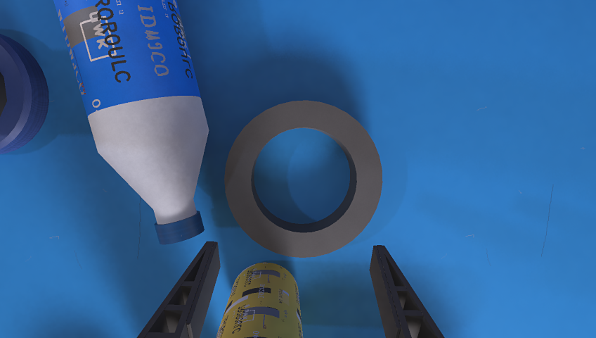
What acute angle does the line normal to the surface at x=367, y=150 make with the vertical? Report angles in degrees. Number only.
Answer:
0
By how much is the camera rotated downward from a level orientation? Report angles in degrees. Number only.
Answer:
83
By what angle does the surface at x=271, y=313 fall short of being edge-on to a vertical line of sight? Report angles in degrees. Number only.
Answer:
0
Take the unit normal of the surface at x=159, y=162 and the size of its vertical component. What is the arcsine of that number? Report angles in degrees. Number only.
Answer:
59
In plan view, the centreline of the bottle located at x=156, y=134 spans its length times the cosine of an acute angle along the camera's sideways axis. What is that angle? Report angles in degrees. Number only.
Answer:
77
